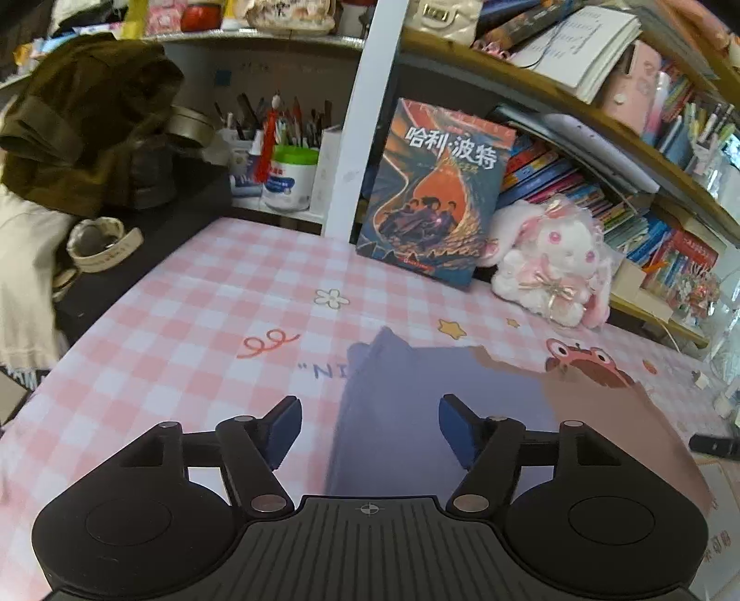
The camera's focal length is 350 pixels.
* **range to the point at x=413, y=303 (inches):** 16.3
* **the point at x=196, y=54/the point at x=171, y=450 closer to camera:** point at x=171, y=450
* **the point at x=484, y=300 distance from lens (inches):** 18.6
* **the point at x=116, y=156 depth from viewpoint (inches):** 11.5
* **the point at x=502, y=585 z-depth (inches):** 1.5
* **the point at x=224, y=308 z-depth (inches):** 12.7
* **the point at x=224, y=308 → the point at x=484, y=300 length (inches):** 13.4
